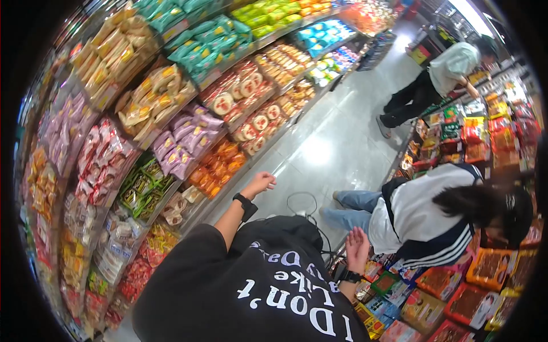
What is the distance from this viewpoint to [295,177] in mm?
1558

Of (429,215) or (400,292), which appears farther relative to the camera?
(400,292)

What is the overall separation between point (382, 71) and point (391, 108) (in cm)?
88.7

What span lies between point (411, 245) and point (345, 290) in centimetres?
30.3

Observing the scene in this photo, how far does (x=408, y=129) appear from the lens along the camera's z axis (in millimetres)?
1725

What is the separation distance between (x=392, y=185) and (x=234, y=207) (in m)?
0.778

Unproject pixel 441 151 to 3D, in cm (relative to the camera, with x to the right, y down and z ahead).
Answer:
(140.5, -19.9, 104.4)

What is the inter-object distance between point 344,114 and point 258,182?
1476 mm

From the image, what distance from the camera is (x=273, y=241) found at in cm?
45.3

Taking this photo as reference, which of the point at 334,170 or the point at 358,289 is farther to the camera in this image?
the point at 334,170

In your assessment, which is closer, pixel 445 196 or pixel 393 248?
pixel 445 196

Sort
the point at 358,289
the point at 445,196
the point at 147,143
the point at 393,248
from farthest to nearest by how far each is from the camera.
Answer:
the point at 358,289 > the point at 393,248 > the point at 147,143 > the point at 445,196

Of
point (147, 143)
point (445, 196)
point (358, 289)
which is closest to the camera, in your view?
point (445, 196)

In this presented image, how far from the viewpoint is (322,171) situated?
1.612 m

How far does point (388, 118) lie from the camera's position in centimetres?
152.6

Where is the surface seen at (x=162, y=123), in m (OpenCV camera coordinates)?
(-0.423, -0.182, 0.505)

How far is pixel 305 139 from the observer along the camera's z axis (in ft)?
5.230

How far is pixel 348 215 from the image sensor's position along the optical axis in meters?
1.070

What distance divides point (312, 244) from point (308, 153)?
1138mm

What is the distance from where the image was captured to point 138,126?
0.447 m

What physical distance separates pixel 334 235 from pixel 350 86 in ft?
5.144

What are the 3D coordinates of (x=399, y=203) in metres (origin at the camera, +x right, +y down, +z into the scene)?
(0.515, 0.125, 0.627)

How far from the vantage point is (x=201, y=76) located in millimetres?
500
